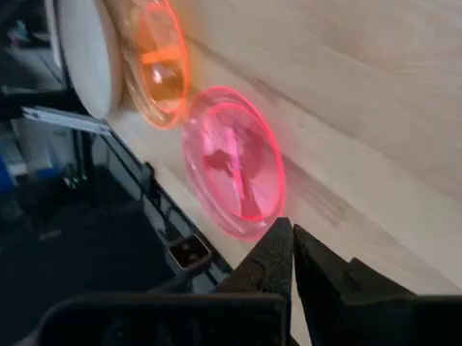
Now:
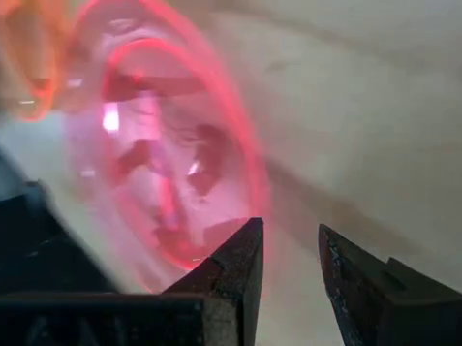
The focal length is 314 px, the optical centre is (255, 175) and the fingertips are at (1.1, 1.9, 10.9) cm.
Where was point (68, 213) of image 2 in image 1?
[167, 184]
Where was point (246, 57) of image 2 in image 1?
[288, 121]
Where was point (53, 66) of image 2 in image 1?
[180, 109]
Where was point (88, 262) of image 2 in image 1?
[178, 216]
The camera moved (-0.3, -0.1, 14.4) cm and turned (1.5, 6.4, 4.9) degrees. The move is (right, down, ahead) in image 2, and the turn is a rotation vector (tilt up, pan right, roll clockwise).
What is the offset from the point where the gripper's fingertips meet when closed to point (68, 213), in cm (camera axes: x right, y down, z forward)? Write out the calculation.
Same point in image 1: (167, 184)
Lens distortion: small
With the camera's turn undone = (167, 184) rotated by (-1.5, -6.4, -4.9) degrees = (129, 202)
Disparity in x = 129 − 68 = 61 px
Pixels from centre = 129 − 255 = -126 px
Depth = (focal length × move right − pixels from centre × move ahead) ÷ disparity = (314 × (-0.3) − (-126) × 14.4) ÷ 61 = (-94.2 − (-1814.4)) ÷ 61 = 1720.2 ÷ 61 = 28.2 cm
Right of the camera ≈ -17.0 cm
Down from the camera ≈ 3.4 cm
Offset = (right, down, depth) − fingertips = (-17.0, 3.4, 28.2) − (1.1, 1.9, 10.9) = (-18.1, 1.5, 17.3) cm
Between the fingers? no
